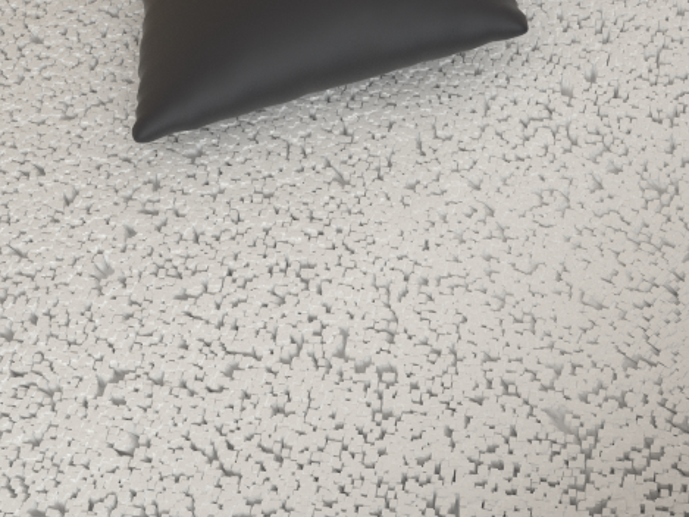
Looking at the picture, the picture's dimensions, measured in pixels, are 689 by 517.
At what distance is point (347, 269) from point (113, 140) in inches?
17.0

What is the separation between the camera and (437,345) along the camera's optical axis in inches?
66.4

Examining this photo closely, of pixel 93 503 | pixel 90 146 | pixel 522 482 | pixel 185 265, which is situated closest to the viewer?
pixel 522 482

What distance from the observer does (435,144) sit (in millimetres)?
1836

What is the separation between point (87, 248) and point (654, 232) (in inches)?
30.6

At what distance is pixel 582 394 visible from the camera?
162 centimetres

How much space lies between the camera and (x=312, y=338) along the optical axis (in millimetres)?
1723

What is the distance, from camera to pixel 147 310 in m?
1.79

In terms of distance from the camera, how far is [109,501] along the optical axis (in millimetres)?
1664

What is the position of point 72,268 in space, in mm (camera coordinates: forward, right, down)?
(1844, -371, 9)

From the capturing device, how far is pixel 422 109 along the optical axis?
1868 mm

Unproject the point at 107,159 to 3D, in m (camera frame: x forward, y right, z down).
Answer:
(1.93, -0.34, -0.15)

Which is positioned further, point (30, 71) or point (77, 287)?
point (30, 71)

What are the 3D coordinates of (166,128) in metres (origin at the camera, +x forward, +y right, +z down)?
(1.85, -0.25, -0.18)

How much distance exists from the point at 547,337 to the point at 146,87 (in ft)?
2.19

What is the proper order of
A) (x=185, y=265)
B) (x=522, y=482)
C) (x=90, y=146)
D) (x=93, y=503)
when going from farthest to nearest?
(x=90, y=146)
(x=185, y=265)
(x=93, y=503)
(x=522, y=482)

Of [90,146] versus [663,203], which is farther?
[90,146]

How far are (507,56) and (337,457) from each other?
635 millimetres

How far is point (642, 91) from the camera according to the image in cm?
181

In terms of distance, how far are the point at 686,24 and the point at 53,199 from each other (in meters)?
0.96

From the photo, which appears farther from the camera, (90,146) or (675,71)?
(90,146)

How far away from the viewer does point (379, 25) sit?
1.79 m

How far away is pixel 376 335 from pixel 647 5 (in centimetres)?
66
